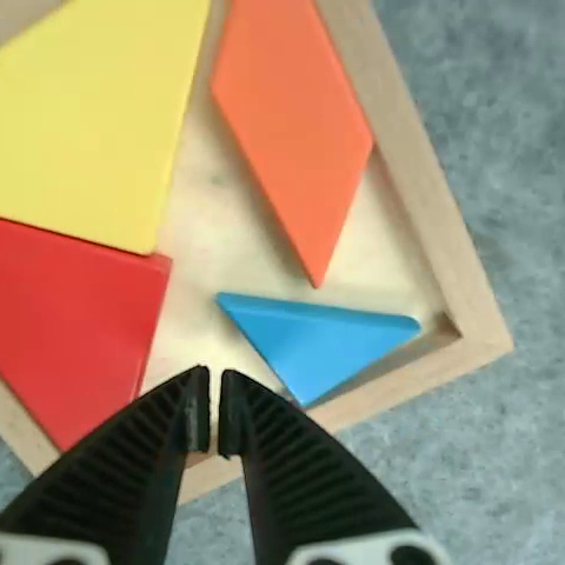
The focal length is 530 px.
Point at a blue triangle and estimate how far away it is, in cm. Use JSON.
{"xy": [320, 336], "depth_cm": 12.6}
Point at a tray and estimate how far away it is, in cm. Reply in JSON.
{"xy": [419, 178], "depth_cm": 11.4}
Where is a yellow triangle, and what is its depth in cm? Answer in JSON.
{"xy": [53, 117], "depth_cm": 10.6}
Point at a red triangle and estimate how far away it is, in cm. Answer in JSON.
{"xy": [32, 318], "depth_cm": 12.2}
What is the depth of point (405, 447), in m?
0.146
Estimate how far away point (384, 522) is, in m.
0.082
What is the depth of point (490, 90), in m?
0.116
